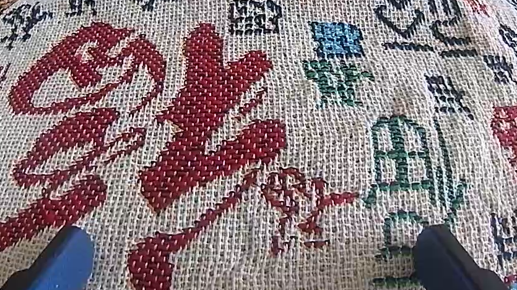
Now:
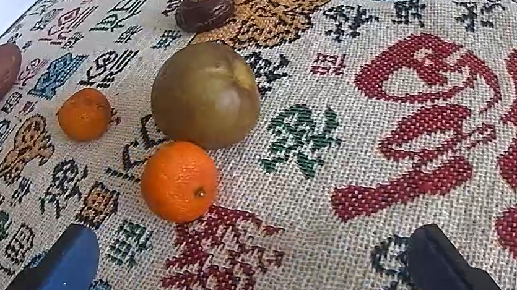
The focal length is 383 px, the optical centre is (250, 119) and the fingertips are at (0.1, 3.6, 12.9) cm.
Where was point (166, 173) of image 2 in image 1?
out of view
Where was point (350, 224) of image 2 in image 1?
out of view
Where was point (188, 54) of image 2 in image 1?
out of view
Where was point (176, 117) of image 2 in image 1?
out of view
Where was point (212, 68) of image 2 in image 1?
out of view
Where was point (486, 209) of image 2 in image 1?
[117, 241]
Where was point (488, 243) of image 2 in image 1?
[117, 284]
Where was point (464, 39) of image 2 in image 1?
[137, 22]
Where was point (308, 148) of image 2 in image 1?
out of view
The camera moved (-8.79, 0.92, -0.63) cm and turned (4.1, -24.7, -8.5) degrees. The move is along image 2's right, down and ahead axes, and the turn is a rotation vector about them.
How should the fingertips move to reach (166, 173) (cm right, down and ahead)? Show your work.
Match in image 1: out of view, so can't triangulate
Estimated depth: about 13.8 cm
Right of the camera = (x - centre x) * depth / focal length = (166 - 250) * 13.8 / 383 = -3.0 cm
Down from the camera = (y - centre y) * depth / focal length = (173 - 119) * 13.8 / 383 = 1.9 cm
From the fingertips = (right, down, depth) - fingertips = (-3.0, 1.9, 13.8) - (0.1, 3.6, 12.9) = (-3.1, -1.7, 0.9) cm
Between the fingers? maybe
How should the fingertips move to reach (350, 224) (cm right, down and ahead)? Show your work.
Match in image 1: out of view, so can't triangulate
Estimated depth: about 13.6 cm
Right of the camera: about 3.7 cm
Down from the camera: about 3.9 cm
From the fingertips = (right, down, depth) - fingertips = (3.7, 3.9, 13.6) - (0.1, 3.6, 12.9) = (3.6, 0.3, 0.7) cm
Between the fingers? maybe
